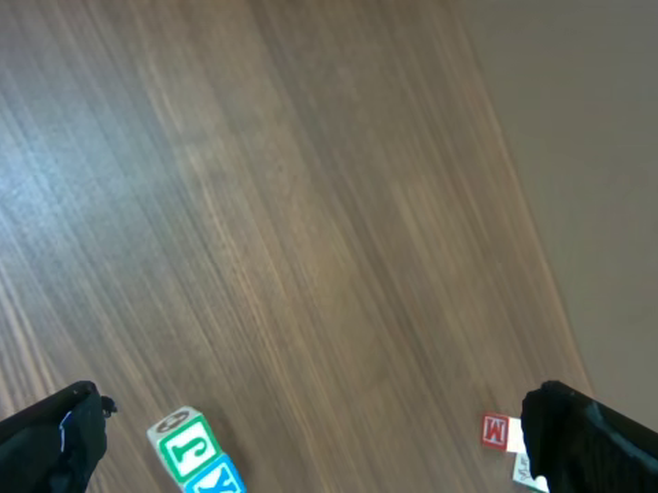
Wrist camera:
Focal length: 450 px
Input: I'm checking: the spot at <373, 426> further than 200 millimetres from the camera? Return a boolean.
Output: true
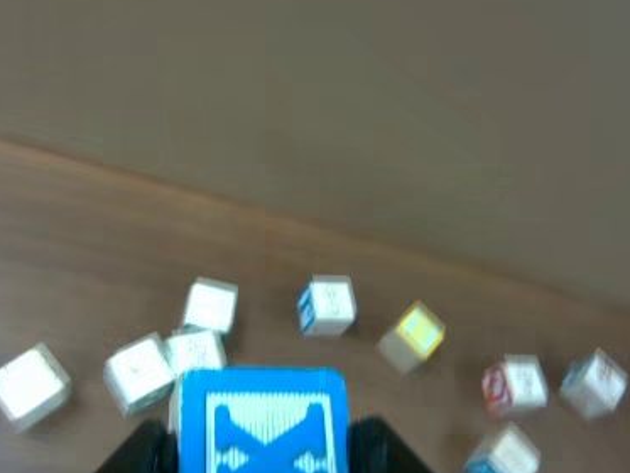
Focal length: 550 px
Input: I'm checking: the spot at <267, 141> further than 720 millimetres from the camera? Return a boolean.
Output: false
